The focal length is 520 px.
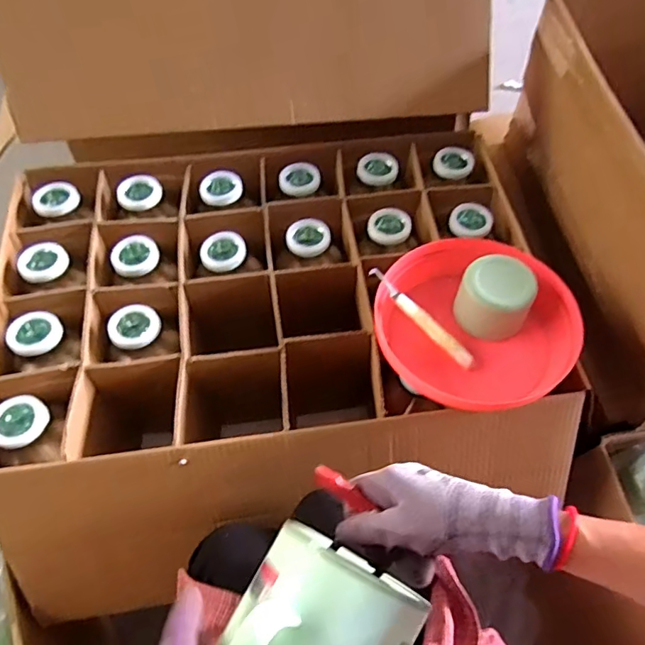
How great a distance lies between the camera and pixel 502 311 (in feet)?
1.863

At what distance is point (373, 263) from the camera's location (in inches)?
26.63

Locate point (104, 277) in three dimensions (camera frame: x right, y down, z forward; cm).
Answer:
(-28.1, -4.9, 70.9)

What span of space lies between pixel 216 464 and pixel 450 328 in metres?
0.317

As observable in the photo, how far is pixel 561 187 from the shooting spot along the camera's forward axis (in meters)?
0.790

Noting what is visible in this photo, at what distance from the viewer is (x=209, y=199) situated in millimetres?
767

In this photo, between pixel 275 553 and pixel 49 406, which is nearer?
pixel 275 553

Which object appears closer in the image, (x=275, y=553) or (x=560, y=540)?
(x=560, y=540)

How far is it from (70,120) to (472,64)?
57.0 cm

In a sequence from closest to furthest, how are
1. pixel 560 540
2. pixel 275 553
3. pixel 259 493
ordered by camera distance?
1. pixel 560 540
2. pixel 275 553
3. pixel 259 493

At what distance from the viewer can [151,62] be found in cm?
81.0

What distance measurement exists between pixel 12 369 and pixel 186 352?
211 mm

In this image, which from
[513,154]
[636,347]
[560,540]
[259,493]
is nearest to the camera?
[560,540]

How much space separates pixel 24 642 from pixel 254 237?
56.1 centimetres

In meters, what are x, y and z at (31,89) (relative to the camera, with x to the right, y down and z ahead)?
(-0.382, -0.297, 0.770)

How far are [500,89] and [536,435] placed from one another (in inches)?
48.08

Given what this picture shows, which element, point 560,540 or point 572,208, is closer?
point 560,540

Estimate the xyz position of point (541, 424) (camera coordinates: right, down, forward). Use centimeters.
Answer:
(26.3, 12.5, 58.9)

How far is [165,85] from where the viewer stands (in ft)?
2.689

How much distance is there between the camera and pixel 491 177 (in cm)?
77.9

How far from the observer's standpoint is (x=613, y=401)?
0.714 m

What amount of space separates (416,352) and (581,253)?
337mm

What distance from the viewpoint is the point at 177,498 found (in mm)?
551
